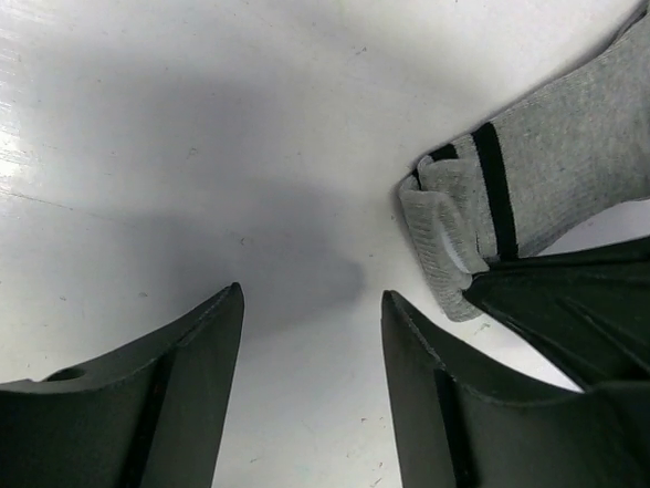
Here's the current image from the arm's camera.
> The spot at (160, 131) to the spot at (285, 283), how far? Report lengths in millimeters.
Around 68 millimeters, point to point.
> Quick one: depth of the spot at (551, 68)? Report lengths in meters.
0.173 meters, roughly.
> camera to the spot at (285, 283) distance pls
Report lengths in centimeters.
The depth is 16.0 centimeters.
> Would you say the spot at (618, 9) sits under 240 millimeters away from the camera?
yes
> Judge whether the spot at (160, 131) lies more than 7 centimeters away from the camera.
yes
